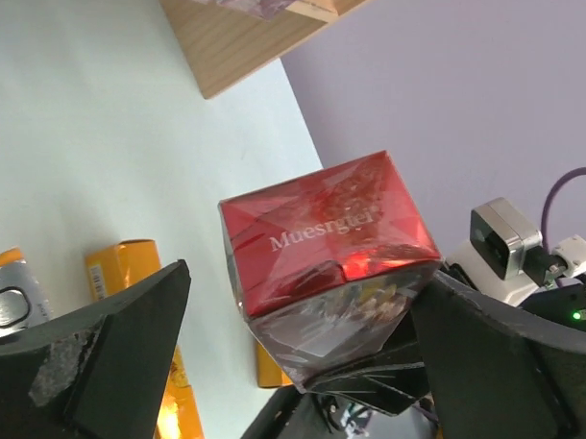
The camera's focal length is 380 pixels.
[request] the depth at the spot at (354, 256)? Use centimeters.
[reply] 10.5 cm
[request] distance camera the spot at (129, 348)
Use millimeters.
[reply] 99 mm
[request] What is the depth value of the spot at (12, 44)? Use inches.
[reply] 13.0 in
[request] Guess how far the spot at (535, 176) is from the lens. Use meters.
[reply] 0.699 m
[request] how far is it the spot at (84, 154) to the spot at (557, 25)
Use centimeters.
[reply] 75.2 cm
